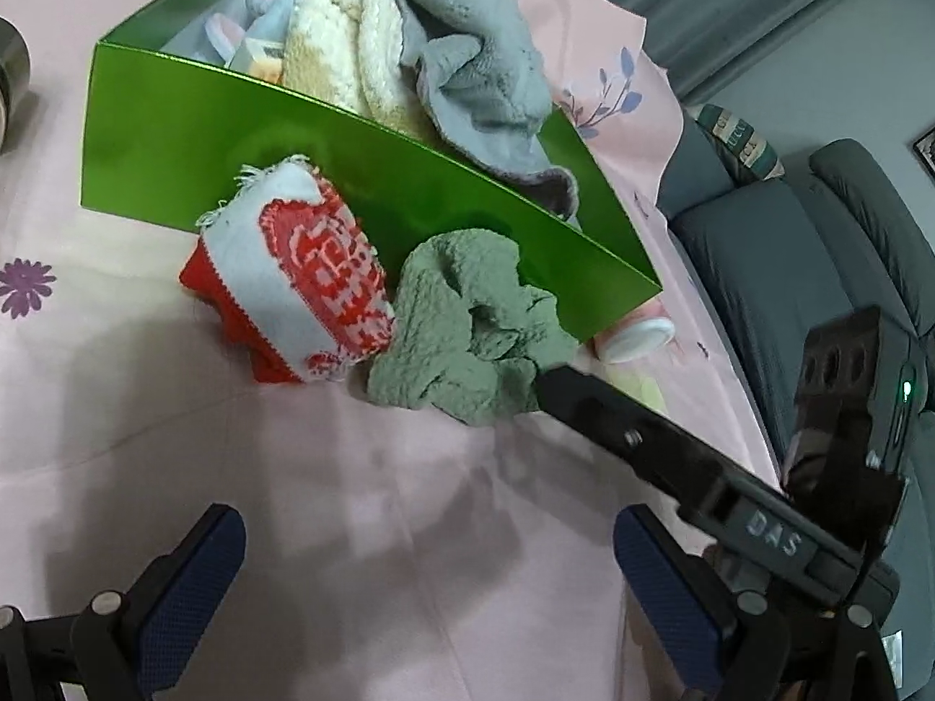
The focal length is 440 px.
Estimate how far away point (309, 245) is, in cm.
11.5
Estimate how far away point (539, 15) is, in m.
0.43
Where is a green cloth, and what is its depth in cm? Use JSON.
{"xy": [475, 336], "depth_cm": 15.9}
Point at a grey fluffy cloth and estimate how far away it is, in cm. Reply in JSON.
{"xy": [483, 89], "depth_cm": 16.7}
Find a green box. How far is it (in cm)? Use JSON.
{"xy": [174, 128], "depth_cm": 10.3}
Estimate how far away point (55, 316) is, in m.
0.10
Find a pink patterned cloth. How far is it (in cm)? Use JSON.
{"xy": [426, 661], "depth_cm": 12.3}
